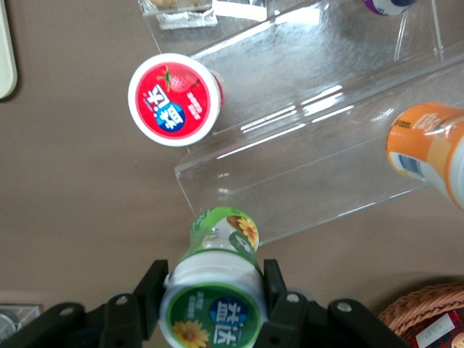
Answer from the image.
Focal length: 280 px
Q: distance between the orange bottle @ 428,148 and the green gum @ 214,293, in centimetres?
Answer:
Straight line: 13.1 cm.
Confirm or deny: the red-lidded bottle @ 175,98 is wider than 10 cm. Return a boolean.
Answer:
False
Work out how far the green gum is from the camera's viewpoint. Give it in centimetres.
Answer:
I'd estimate 12.6 cm.
